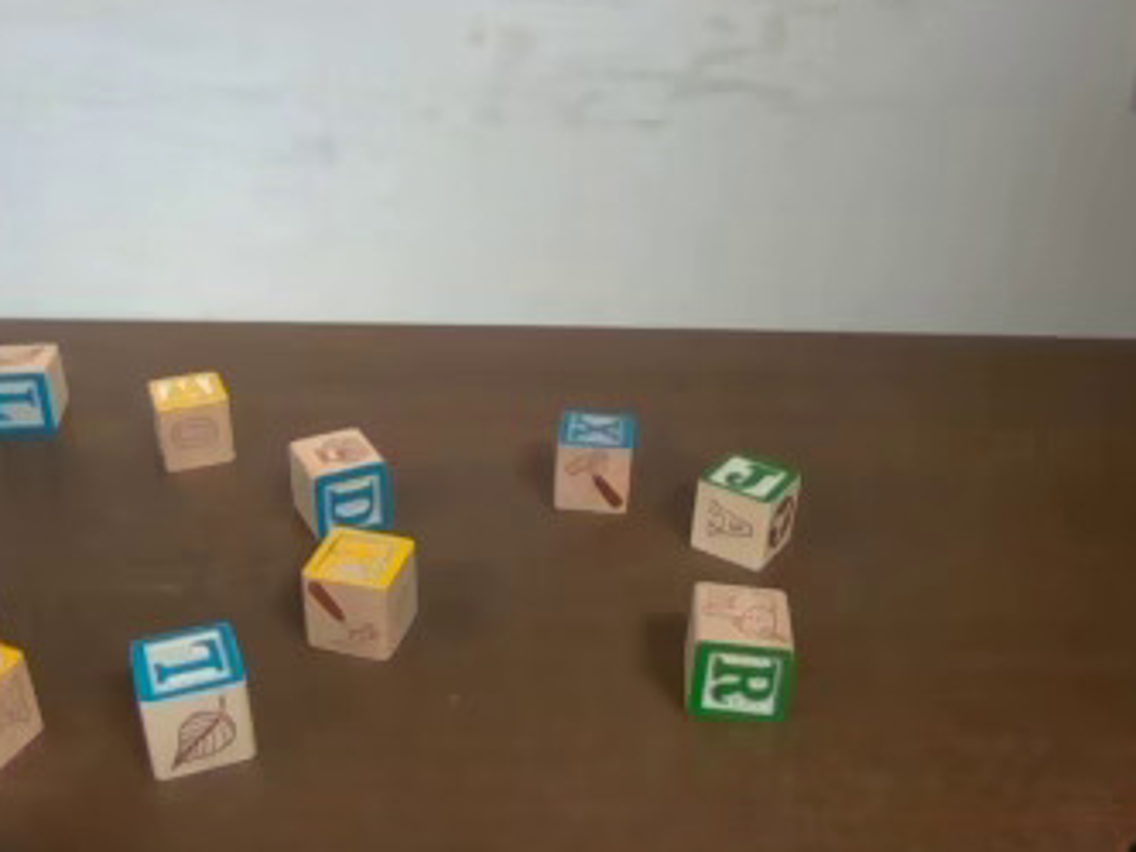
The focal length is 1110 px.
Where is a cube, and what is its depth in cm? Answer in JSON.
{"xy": [186, 665], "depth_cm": 32.4}
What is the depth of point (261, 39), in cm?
55.4
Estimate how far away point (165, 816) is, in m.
0.316
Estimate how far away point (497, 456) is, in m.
0.501
